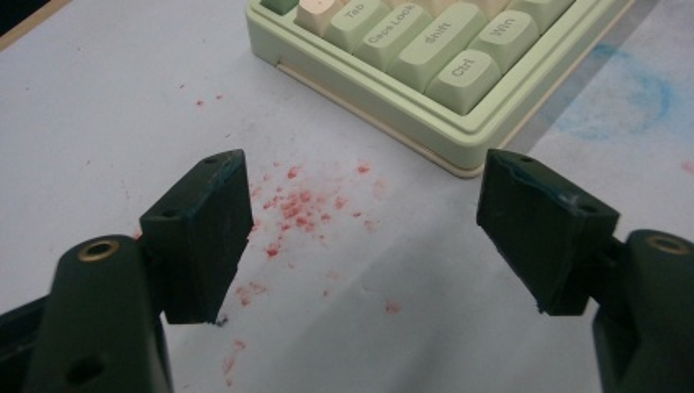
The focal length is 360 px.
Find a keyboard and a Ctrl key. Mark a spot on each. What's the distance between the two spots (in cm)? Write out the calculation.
Keyboard: at (444, 69), depth ≈ 12.7 cm
Ctrl key: at (465, 79), depth ≈ 12.2 cm
Gap across the image ≈ 0.8 cm
Depth gap = 12.7 − 12.2 = 0.5 cm
Total distance = √(gap across the image² + depth gap²) = √(0.8² + 0.5²) = 0.9 cm
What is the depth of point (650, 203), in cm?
11.6
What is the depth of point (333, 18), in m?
0.15
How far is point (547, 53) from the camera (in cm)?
12.8
